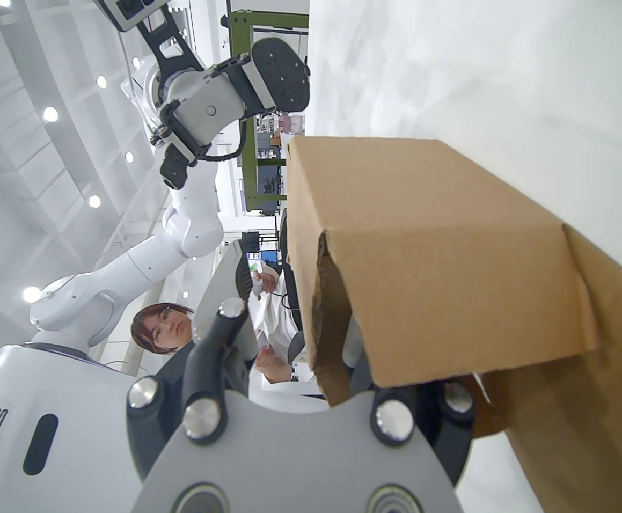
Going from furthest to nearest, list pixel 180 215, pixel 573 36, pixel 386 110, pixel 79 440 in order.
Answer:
pixel 180 215 → pixel 79 440 → pixel 386 110 → pixel 573 36

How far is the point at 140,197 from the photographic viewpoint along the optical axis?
4854mm

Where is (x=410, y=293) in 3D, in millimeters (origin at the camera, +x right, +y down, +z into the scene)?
(26, 9, 66)

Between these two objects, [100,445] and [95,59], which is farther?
[95,59]

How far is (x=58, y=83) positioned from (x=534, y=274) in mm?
5458

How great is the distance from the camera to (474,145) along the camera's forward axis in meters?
0.104

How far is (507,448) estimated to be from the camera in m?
0.104

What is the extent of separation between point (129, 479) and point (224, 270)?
1.391 feet

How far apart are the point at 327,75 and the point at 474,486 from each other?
0.412 m

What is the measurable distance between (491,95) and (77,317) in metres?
0.645

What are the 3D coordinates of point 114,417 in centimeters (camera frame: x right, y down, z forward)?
(-28.0, 22.9, 36.0)

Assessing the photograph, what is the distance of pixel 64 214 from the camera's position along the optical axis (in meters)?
3.679

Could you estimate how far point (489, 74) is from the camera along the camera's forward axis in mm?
90

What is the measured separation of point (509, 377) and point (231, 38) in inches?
36.23

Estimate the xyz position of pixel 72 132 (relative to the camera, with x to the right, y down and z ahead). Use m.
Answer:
(-3.691, -1.895, 3.610)

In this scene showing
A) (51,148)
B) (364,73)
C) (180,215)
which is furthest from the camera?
(51,148)

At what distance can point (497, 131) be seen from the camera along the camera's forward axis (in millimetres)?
92

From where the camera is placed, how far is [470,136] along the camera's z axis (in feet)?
0.348

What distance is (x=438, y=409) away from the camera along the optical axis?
71mm

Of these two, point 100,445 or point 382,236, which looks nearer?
point 382,236

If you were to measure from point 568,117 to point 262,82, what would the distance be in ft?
0.640

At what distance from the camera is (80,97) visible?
11.734 ft

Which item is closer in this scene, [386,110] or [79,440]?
[386,110]
